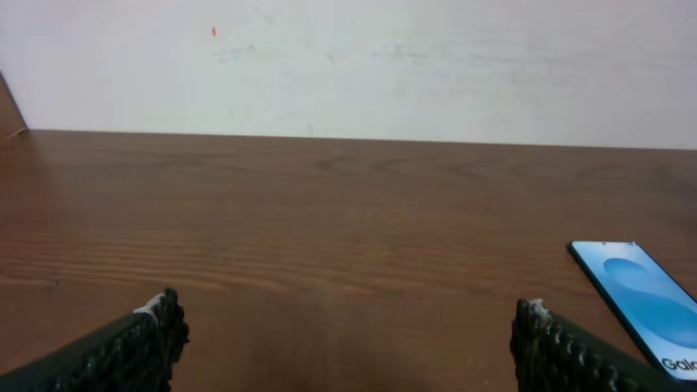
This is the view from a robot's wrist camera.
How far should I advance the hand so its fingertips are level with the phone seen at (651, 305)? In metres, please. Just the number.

0.163

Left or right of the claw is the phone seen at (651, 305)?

right

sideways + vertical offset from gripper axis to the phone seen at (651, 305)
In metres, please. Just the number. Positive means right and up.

0.263, -0.148

